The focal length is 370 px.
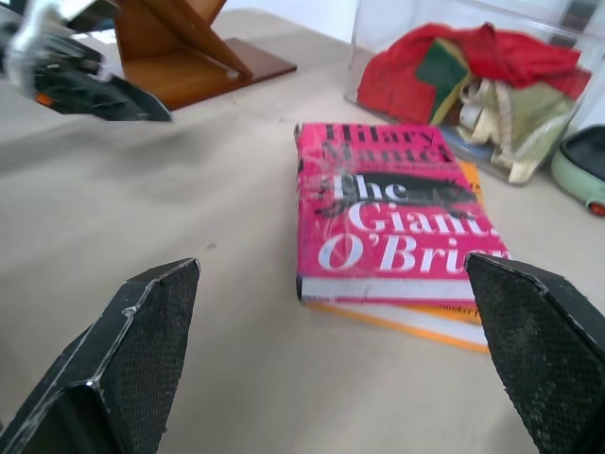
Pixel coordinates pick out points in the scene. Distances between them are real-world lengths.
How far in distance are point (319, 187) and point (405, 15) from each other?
28.3cm

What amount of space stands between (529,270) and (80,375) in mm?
86

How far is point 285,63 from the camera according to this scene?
24.78 inches

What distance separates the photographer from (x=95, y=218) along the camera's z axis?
1.115 ft

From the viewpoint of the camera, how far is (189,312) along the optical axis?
0.095m

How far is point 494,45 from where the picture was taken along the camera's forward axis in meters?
0.403

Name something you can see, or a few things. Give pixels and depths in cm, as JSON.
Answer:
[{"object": "yellow-orange book", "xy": [415, 320], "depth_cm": 28.3}]

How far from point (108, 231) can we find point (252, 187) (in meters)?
0.146

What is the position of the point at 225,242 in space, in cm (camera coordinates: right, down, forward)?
(-6.4, 1.3, 33.6)

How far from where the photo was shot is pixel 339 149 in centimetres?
37.8

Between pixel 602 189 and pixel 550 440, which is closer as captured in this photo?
pixel 550 440

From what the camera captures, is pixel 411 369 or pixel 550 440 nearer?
pixel 550 440

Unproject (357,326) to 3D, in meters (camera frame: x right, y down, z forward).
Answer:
(0.047, 0.076, 0.287)

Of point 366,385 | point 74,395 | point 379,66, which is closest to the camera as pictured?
point 74,395

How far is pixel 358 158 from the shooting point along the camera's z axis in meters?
0.367

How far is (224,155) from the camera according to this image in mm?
433

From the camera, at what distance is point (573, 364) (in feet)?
0.206

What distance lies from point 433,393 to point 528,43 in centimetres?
38.7
